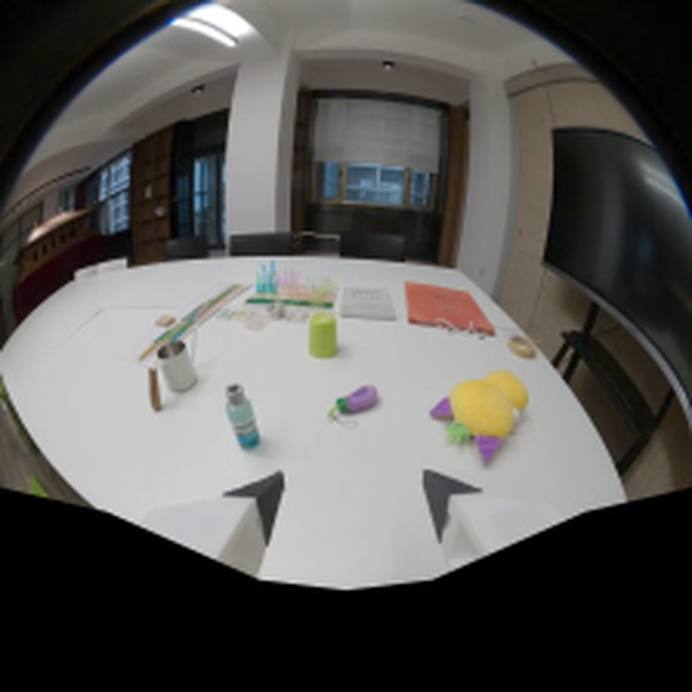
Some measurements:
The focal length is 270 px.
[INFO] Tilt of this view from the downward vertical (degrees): 58 degrees
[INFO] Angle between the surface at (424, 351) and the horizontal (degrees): 0 degrees
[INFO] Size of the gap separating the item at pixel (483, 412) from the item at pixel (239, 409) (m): 0.300 metres
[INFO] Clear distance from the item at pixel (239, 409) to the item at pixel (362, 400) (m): 0.133 metres
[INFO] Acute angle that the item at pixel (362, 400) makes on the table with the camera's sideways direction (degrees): 26 degrees
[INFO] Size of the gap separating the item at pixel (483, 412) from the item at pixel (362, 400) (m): 0.108 metres
